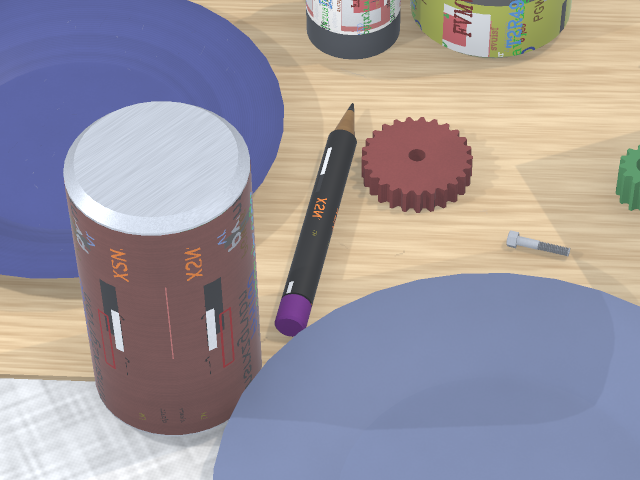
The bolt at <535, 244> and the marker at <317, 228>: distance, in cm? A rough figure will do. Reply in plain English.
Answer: ~9 cm
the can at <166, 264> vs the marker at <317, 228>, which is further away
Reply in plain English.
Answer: I'd go with the marker.
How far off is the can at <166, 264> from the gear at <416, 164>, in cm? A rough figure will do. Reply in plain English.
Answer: 19 cm or so.
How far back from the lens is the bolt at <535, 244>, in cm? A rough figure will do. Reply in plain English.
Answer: The camera is 82 cm from the bolt at <535, 244>.
